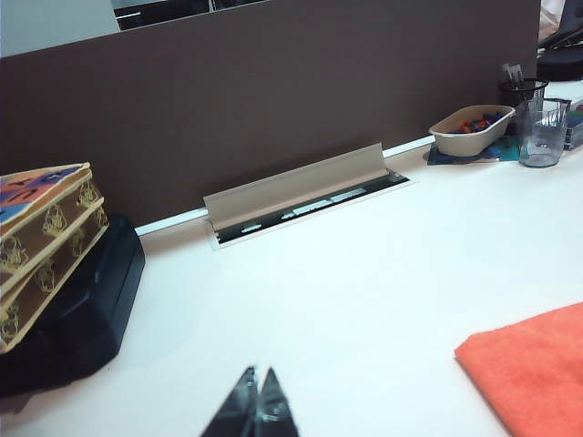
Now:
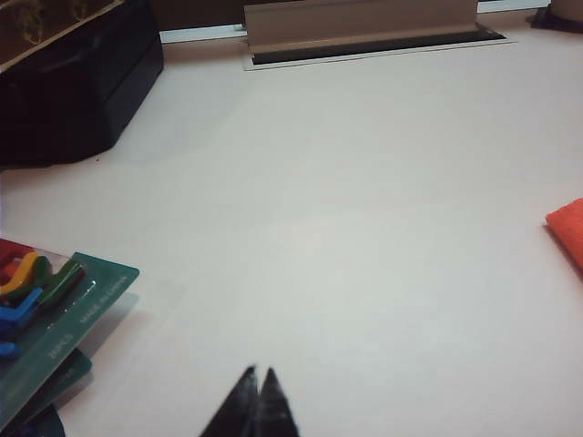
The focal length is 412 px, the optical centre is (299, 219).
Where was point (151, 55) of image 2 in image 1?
[135, 259]
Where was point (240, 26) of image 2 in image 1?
[202, 208]
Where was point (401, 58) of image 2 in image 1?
[333, 215]
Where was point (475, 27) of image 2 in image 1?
[386, 171]
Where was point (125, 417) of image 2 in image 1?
out of view
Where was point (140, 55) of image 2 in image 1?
[128, 265]
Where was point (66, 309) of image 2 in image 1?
out of view
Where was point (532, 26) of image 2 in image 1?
[428, 164]
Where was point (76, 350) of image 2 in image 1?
out of view
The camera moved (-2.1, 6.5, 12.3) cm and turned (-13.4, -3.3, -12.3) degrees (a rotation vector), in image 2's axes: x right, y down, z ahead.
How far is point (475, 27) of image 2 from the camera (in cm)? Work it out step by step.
In image 1: (386, 171)
Lens distortion: small
With the camera's turn undone = (386, 171) rotated by (13.4, 3.3, 12.3) degrees = (436, 92)
Shift in y = 92 - 27 = 65 px
Pixels from centre = 92 - 219 = -127 px
Depth = (focal length * move down - pixels from centre * move ahead) / shift = (412 * 6.5 - (-127) * 12.3) / 65 = (2678 - (-1562.1)) / 65 = 4240.1 / 65 = 65.2 cm
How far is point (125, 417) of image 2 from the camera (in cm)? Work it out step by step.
In image 1: out of view, so can't triangulate
Depth: about 20.2 cm
